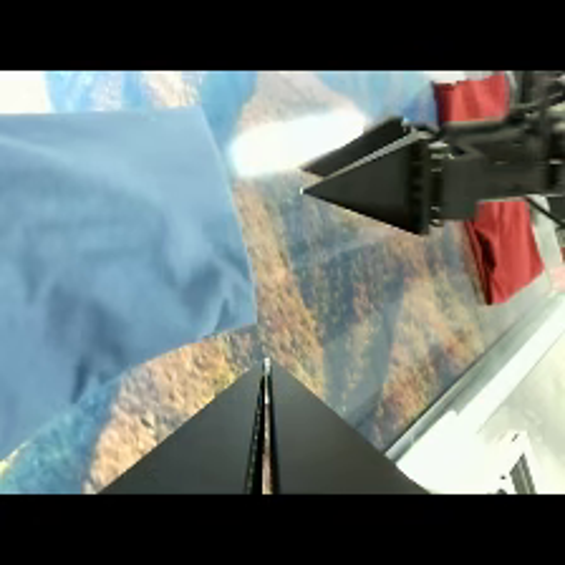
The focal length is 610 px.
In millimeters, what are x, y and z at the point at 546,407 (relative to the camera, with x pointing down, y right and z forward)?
(188, 460, 987)

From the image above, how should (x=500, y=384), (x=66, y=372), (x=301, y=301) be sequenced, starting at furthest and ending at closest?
1. (x=500, y=384)
2. (x=301, y=301)
3. (x=66, y=372)

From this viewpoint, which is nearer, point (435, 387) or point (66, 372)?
point (66, 372)

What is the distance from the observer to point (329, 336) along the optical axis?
632mm

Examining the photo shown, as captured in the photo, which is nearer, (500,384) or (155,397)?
(155,397)

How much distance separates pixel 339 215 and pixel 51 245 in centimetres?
33.6

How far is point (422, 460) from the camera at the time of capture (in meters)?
0.728

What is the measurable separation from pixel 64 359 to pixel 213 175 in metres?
0.215

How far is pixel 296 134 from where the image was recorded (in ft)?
2.075

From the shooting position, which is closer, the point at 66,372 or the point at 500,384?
the point at 66,372

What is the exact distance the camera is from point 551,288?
1.062 m

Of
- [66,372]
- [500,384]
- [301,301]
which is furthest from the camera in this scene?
[500,384]

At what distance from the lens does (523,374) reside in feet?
3.093

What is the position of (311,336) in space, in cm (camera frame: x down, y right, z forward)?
(4.5, 4.8, 61.2)

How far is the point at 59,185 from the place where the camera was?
441mm

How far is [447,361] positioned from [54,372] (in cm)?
53.5

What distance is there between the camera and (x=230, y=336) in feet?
1.770

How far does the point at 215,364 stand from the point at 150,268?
0.335 ft

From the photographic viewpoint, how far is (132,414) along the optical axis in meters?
0.464

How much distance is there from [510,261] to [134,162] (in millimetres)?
665

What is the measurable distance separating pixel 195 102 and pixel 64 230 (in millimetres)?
185

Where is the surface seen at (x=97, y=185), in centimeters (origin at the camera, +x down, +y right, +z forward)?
(-8.2, -12.7, 46.3)

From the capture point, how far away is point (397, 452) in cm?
69.8
